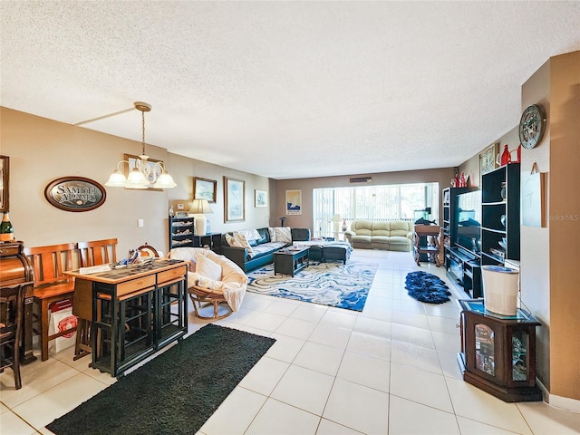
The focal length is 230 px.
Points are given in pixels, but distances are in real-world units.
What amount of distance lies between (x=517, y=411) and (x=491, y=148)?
3.98 meters

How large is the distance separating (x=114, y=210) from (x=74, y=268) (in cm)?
90

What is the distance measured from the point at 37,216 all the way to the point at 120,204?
2.98 feet

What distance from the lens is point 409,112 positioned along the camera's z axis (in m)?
2.74

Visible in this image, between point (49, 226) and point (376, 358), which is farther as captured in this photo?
point (49, 226)

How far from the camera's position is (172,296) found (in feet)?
8.65

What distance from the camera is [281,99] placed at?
236 centimetres

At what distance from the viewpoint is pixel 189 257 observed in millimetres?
3441

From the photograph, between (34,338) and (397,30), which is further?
(34,338)

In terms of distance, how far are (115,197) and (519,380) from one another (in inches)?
191

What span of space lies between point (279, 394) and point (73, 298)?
2.08 metres

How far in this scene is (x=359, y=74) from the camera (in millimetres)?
1937

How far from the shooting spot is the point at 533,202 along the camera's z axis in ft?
5.93

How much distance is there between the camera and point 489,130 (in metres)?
3.39

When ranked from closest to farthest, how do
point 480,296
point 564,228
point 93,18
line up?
point 93,18, point 564,228, point 480,296

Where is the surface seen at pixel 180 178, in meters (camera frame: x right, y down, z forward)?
(-2.23, -0.79, 4.69)

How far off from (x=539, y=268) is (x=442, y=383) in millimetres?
1177

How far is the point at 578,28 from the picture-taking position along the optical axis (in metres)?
1.43

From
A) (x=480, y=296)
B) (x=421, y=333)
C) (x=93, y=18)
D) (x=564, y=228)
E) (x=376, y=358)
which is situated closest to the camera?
(x=93, y=18)

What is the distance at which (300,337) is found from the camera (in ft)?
8.29

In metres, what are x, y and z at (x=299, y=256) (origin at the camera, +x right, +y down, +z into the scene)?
(0.21, 0.86, 5.14)

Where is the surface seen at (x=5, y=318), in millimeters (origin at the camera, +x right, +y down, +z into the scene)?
(-2505, 891, 2027)
